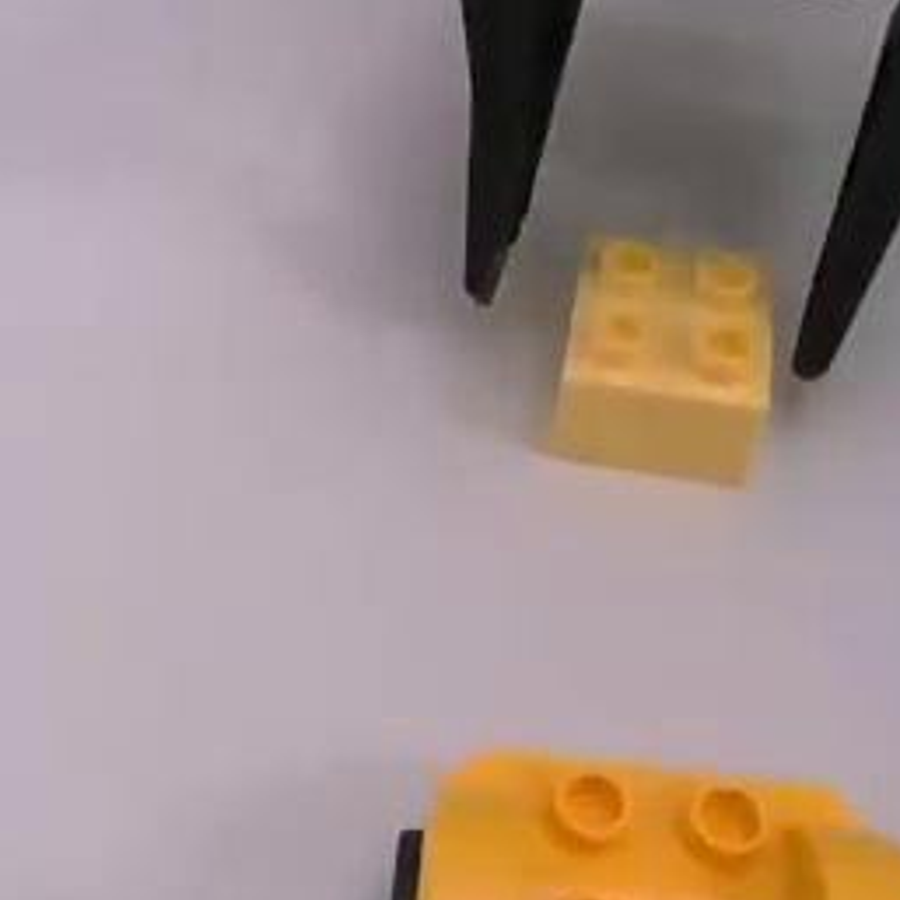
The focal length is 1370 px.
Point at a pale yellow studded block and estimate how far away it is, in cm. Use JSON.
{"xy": [663, 379], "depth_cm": 21.3}
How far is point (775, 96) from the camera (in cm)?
29.0
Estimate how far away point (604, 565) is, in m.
0.213
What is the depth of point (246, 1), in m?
0.311
